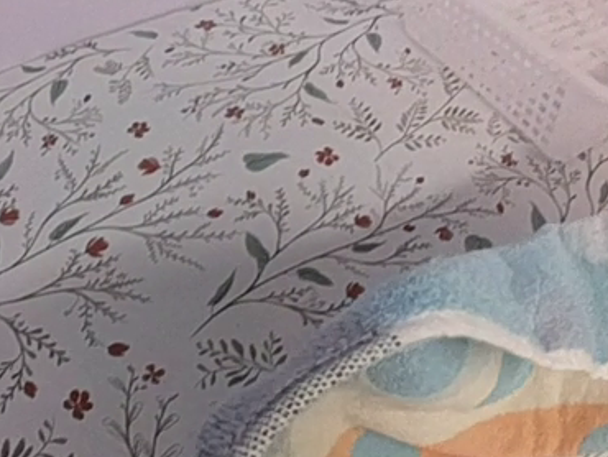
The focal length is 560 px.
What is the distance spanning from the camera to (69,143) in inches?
15.47

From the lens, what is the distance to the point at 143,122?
1.346 ft

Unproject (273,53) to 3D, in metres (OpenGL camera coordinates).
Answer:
(-0.024, 0.151, -0.469)

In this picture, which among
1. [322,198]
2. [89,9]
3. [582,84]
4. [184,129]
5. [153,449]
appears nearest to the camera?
[153,449]

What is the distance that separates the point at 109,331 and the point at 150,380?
1.59 inches

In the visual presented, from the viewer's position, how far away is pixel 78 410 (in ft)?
0.915

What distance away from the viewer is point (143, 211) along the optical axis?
0.361m

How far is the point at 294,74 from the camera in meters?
0.453

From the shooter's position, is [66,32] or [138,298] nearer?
[138,298]

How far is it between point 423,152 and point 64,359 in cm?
28.5

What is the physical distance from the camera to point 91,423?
0.903ft

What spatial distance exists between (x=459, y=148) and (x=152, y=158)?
0.229 m

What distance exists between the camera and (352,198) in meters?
0.379

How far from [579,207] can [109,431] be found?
35.6 centimetres

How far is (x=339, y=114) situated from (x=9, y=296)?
0.274 m

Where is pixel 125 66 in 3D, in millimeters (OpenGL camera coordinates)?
(-150, 140, -449)

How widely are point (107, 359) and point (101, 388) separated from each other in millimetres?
18

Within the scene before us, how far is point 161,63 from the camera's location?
45.3cm

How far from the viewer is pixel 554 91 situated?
1.156 ft

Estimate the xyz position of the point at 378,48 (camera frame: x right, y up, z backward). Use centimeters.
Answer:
(6.9, 16.0, -48.4)

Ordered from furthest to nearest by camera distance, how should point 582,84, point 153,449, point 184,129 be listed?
point 184,129, point 582,84, point 153,449

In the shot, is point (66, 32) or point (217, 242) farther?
point (66, 32)
